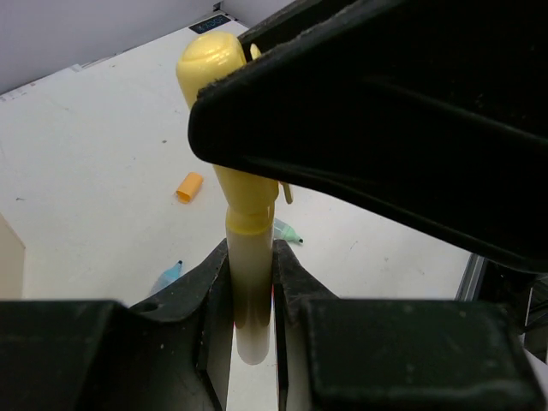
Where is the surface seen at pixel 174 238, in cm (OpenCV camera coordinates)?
(-12.0, 3.8, 43.4)

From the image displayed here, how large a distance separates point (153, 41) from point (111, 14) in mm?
85

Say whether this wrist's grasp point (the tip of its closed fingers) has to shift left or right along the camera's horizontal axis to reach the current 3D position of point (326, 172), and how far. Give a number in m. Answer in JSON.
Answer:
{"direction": "right", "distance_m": 0.018}

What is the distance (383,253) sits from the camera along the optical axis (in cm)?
48.5

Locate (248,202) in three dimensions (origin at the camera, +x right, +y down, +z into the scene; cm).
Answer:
(-0.5, -0.2, 8.7)

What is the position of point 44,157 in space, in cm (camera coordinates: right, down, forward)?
(-31.0, -7.2, 46.4)

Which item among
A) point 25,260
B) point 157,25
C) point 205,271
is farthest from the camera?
point 157,25

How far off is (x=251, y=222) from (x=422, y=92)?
5.2 centimetres

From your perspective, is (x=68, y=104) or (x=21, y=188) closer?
(x=21, y=188)

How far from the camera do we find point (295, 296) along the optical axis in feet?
0.27

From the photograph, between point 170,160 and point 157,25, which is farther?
point 157,25

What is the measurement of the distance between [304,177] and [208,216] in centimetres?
40.1

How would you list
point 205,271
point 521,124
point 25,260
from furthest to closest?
point 25,260
point 205,271
point 521,124

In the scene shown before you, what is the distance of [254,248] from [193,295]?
2.3 cm

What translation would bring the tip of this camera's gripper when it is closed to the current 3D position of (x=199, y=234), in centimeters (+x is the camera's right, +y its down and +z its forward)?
(-8.5, 1.7, 29.5)

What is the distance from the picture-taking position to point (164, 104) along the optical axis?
0.57 meters

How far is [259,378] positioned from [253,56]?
35.7 cm

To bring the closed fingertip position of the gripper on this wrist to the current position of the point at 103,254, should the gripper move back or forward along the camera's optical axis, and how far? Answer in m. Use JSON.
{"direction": "forward", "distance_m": 0.254}

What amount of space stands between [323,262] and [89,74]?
506 millimetres

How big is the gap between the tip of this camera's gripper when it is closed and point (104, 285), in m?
0.30

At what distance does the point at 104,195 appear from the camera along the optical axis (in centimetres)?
44.8

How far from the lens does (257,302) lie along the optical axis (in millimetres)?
115

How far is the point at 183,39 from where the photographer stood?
2.264ft

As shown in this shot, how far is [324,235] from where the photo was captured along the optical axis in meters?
0.48

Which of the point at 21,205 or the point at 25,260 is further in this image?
the point at 21,205

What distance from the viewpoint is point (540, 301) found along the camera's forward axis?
49.6 centimetres

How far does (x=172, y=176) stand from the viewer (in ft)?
1.60
